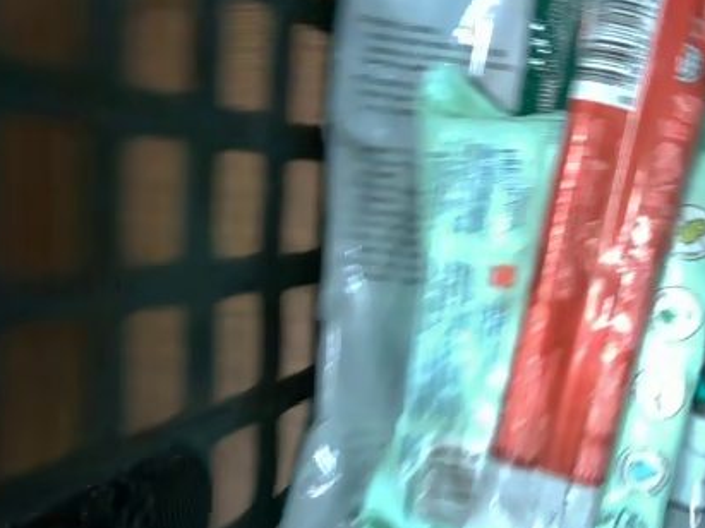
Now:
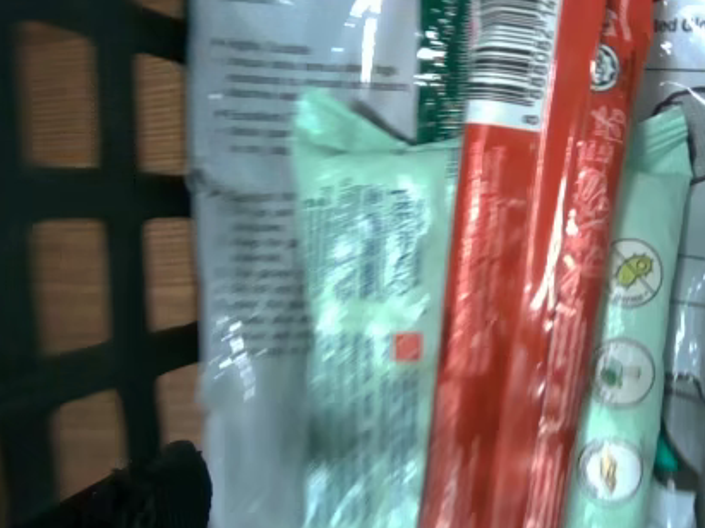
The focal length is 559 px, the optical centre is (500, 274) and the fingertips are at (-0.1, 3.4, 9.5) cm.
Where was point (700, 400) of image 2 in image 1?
out of view
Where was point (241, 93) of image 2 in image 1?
[375, 62]
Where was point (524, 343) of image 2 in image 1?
[600, 280]
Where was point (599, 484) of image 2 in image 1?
[648, 403]
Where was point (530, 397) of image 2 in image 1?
[601, 324]
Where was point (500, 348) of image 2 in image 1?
[581, 282]
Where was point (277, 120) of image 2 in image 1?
[403, 87]
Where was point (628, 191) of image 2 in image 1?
[695, 166]
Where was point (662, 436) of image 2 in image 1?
[703, 372]
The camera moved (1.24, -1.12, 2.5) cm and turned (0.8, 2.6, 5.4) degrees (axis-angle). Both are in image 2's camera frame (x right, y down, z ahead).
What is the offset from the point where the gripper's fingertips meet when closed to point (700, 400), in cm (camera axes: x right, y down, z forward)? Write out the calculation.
Match in image 1: out of view, so can't triangulate
Estimated depth: about 11.3 cm
Right of the camera = (x - centre x) * depth / focal length = (700 - 500) * 11.3 / 559 = 4.0 cm
Down from the camera = (y - centre y) * depth / focal length = (400 - 274) * 11.3 / 559 = 2.5 cm
From the fingertips = (right, down, depth) - fingertips = (4.0, 2.5, 11.3) - (-0.1, 3.4, 9.5) = (4.1, -0.9, 1.8) cm
Would closing now pinch that exact spot? no
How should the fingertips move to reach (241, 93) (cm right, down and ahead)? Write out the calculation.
Match in image 1: (375, 62)
Lens distortion: small
With the camera's turn undone = (375, 62) rotated by (-0.8, -2.6, -5.4) degrees = (330, 82)
Parallax in x = 330 - 241 = 89 px
Pixels from centre = 330 - 500 = -170 px
Depth = (focal length * move right - pixels from centre * move ahead) / parallax = (559 * 1.24 - (-170) * 2.5) / 89 = (693.16 - (-425)) / 89 = 1118.16 / 89 = 12.6 cm
Right of the camera = (x - centre x) * depth / focal length = (241 - 500) * 12.6 / 559 = -5.8 cm
Down from the camera = (y - centre y) * depth / focal length = (93 - 274) * 12.6 / 559 = -4.1 cm
From the fingertips = (right, down, depth) - fingertips = (-5.8, -4.1, 12.6) - (-0.1, 3.4, 9.5) = (-5.7, -7.5, 3.1) cm
Would closing now pinch that exact spot? no
